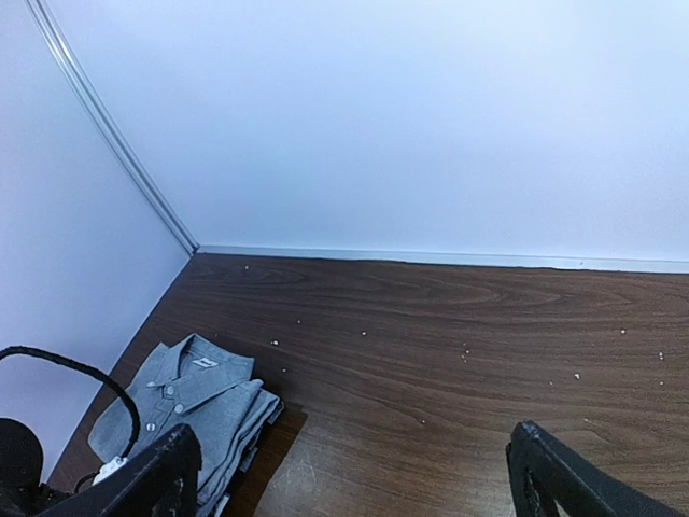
The plain grey long sleeve shirt at (183, 404) is it farther from camera than point (283, 229)? (Y/N)
N
Depth estimate for point (547, 369), please.
360 mm
190 mm: is point (568, 283) farther than that from the camera? (Y/N)
Y
How far is point (393, 436) from where the picture was taken?
372 mm
Given 370 mm, is point (236, 225) nearer the camera than that? (Y/N)
N
What's the range from the camera to point (68, 256)?
580 mm
From where this photo was taken, how far away is point (58, 125)?
535 mm
What is the direct line distance between the plain grey long sleeve shirt at (183, 404) and point (58, 125)?
599 mm
